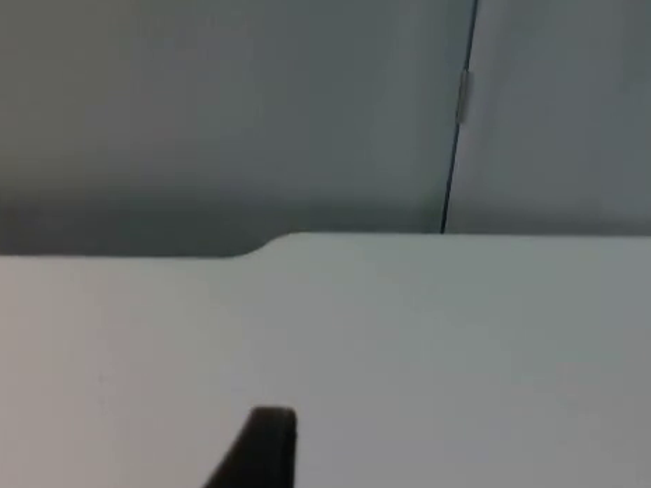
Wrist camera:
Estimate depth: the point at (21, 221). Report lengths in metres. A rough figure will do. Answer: Approx. 0.74 metres
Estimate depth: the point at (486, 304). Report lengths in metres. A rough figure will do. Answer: Approx. 0.65 metres
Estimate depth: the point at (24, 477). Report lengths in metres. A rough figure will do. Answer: Approx. 0.54 metres
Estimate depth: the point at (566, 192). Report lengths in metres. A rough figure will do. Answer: Approx. 0.71 metres
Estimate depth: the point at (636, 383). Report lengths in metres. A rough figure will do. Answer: Approx. 0.60 metres
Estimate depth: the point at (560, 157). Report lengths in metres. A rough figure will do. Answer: Approx. 0.68 metres
